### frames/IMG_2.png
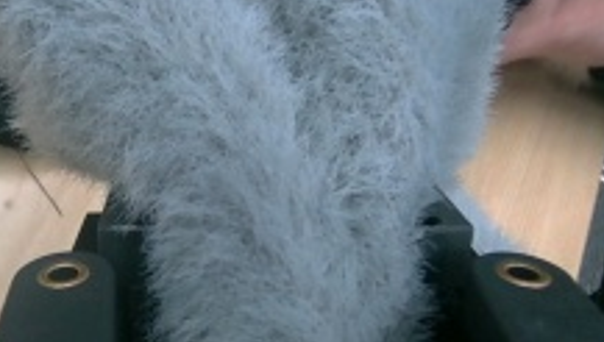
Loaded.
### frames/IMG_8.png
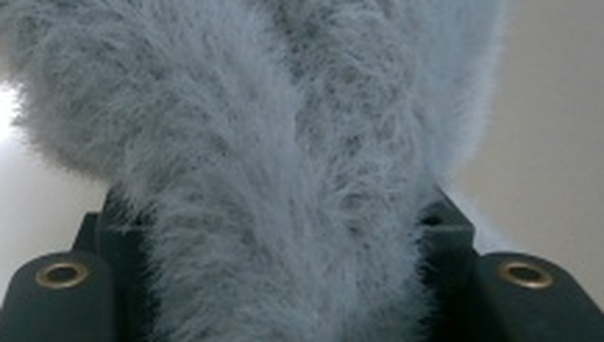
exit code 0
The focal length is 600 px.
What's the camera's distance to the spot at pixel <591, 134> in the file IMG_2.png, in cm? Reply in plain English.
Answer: Around 37.1 cm.
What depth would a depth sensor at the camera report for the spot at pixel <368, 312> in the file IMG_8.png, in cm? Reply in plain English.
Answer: 8.1 cm from the camera.
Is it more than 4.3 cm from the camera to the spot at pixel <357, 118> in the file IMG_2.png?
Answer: yes
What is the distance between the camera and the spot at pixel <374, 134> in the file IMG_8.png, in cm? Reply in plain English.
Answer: The depth is 8.3 cm.
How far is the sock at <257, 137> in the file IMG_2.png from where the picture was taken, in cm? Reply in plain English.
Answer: That's 7.8 cm.
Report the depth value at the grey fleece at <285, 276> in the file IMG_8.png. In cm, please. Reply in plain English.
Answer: 7.8 cm or so.
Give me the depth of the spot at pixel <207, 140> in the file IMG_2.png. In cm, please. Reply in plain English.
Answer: 7.8 cm or so.
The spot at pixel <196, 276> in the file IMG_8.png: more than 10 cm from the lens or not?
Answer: no
